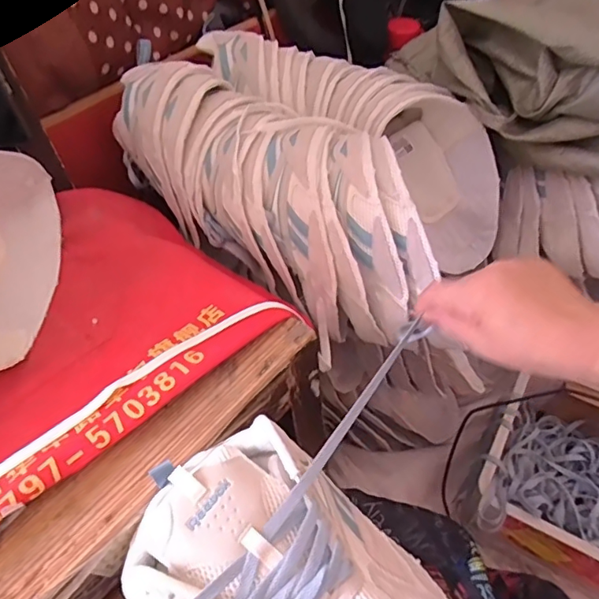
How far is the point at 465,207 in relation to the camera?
66.5cm

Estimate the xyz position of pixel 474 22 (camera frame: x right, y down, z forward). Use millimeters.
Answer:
(203, -322, 586)

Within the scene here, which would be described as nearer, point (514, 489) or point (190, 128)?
point (190, 128)

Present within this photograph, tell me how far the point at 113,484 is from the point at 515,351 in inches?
11.92

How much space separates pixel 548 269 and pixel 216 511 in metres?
0.282

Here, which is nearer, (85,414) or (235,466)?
(235,466)

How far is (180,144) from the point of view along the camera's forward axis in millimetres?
544

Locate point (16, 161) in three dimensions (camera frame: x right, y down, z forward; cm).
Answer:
(-26.4, -12.8, 47.0)

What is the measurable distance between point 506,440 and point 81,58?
0.719m

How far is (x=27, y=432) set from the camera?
0.389 m

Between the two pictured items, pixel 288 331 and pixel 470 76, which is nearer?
pixel 288 331

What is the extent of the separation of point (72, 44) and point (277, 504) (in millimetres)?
519

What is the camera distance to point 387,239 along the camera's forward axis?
0.486m

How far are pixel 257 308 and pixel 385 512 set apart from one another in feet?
0.662

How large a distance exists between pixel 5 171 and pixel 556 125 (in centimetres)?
57.9

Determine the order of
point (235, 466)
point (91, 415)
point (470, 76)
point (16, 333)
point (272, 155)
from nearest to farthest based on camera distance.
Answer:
point (235, 466)
point (91, 415)
point (16, 333)
point (272, 155)
point (470, 76)

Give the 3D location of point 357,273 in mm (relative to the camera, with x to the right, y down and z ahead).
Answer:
(57, -25, 498)

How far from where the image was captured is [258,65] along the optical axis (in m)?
0.623

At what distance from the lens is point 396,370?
0.682 meters

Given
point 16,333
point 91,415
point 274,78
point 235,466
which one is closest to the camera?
point 235,466

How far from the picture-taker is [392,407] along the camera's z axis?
74.6cm

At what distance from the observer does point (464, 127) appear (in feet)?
2.048

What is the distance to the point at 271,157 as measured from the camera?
514 millimetres
